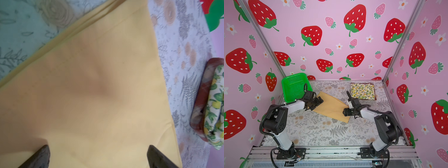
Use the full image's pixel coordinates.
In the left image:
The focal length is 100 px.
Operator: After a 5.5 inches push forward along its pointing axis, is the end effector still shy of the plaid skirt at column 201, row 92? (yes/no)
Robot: yes
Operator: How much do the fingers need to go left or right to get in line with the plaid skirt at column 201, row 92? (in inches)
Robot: 12.0 inches to the right
